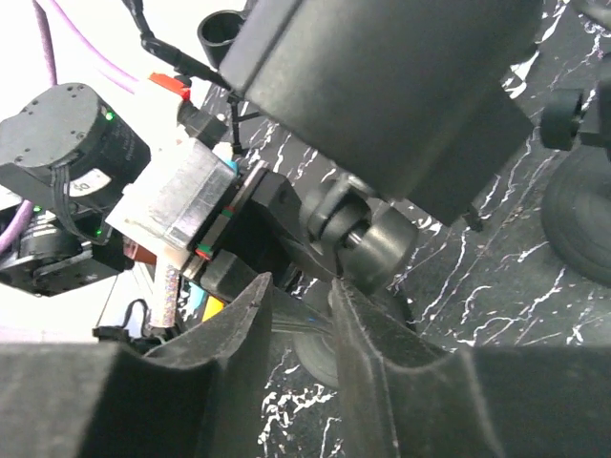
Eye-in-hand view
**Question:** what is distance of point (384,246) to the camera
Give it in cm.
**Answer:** approximately 15.7 centimeters

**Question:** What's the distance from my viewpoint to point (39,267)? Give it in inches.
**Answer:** approximately 9.9 inches

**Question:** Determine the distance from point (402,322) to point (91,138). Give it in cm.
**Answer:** approximately 29.3 centimeters

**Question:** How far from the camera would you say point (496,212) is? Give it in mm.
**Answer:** approximately 318 millimeters

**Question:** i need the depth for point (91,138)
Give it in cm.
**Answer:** approximately 18.7 centimeters

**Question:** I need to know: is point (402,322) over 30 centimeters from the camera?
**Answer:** yes

